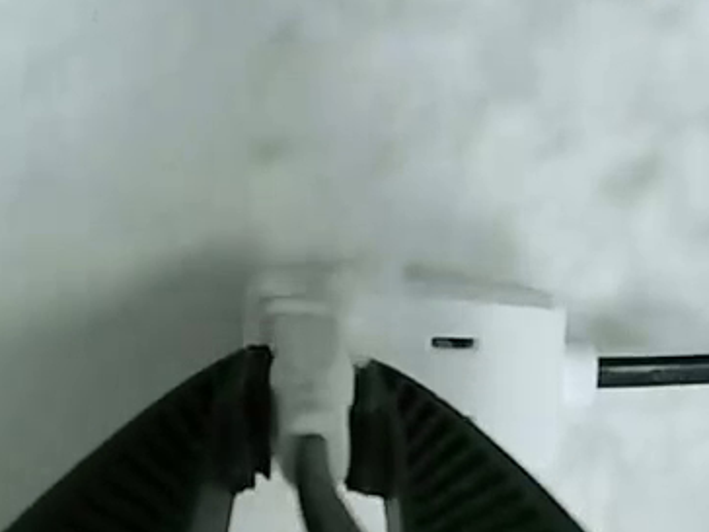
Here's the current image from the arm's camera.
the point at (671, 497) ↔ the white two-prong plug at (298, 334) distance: 7.7 centimetres
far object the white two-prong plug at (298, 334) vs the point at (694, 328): The point at (694, 328)
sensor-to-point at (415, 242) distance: 15.6 centimetres
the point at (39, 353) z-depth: 14.6 centimetres
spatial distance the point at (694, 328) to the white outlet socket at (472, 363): 4.4 centimetres
